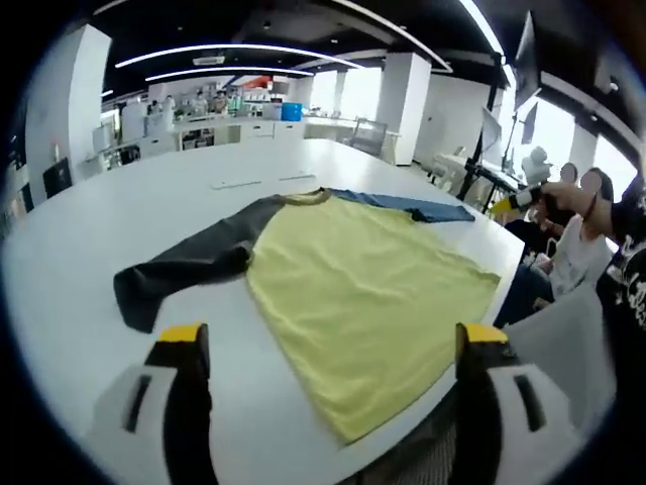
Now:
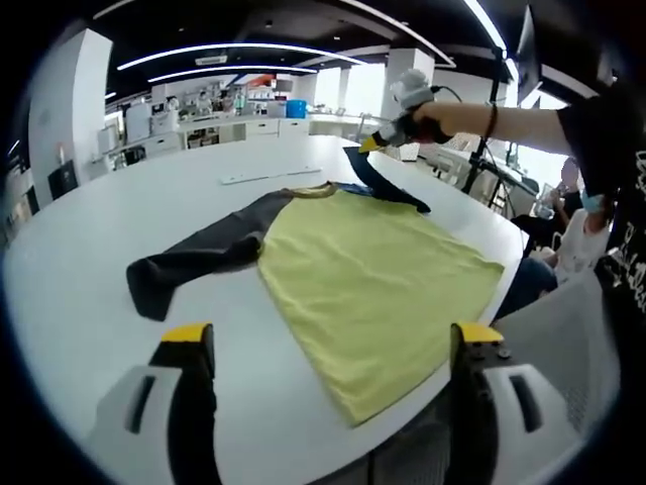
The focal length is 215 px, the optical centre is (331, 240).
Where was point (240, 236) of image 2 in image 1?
[229, 246]
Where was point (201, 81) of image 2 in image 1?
[198, 81]
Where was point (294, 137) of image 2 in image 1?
[288, 141]
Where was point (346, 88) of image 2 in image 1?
[342, 91]
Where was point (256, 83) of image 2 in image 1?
[253, 84]
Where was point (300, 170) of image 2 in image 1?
[293, 175]
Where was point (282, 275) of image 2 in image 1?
[271, 288]
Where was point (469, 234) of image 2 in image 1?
[465, 244]
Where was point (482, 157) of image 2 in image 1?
[478, 163]
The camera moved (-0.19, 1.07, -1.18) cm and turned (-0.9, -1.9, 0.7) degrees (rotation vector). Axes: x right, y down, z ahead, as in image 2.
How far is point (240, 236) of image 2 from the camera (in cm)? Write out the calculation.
In image 1: (229, 246)
Lens distortion: too large to triangulate
Depth ~ 32.1 cm
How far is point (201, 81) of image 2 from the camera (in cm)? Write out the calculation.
In image 1: (198, 81)
Lens distortion: too large to triangulate
Depth ~ 407.6 cm
